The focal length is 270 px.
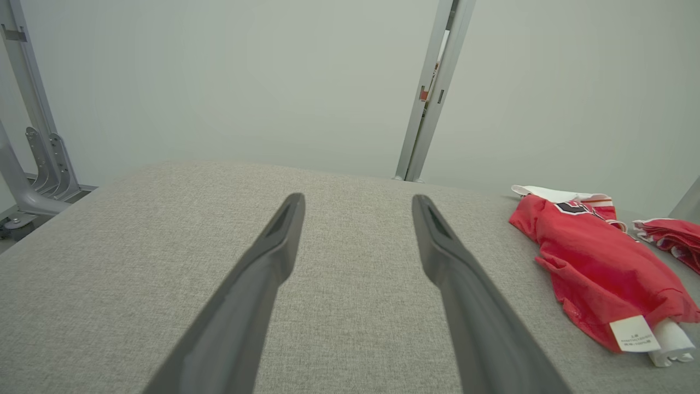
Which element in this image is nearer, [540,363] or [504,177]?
[540,363]

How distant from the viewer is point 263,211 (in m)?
0.327

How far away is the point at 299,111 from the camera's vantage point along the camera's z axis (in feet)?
2.311

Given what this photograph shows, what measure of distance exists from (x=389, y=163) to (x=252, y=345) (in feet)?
2.426

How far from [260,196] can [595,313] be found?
1.251ft

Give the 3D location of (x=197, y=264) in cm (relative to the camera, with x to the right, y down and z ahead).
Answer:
(-14.0, 7.1, 24.5)

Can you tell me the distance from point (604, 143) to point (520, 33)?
43.9cm

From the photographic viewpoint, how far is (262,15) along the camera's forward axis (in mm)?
600

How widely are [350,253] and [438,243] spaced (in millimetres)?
211

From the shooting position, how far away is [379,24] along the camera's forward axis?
0.614m

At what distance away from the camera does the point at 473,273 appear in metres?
0.070

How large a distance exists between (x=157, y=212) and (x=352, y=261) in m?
0.234

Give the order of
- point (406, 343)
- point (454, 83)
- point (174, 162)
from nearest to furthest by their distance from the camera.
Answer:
point (406, 343)
point (174, 162)
point (454, 83)

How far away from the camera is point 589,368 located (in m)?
0.210

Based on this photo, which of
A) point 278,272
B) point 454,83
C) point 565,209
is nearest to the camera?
point 278,272

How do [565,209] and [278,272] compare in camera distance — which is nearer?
[278,272]

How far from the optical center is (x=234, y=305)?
0.062 m

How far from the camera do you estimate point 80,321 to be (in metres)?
0.187

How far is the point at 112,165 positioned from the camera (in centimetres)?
76.1

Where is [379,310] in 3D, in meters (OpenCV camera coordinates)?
(0.027, 0.107, 0.230)

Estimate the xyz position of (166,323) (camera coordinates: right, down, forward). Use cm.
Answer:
(-13.7, 10.3, 19.5)

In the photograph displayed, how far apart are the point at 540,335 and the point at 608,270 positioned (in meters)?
0.099

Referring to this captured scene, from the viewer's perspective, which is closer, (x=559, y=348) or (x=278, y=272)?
(x=278, y=272)
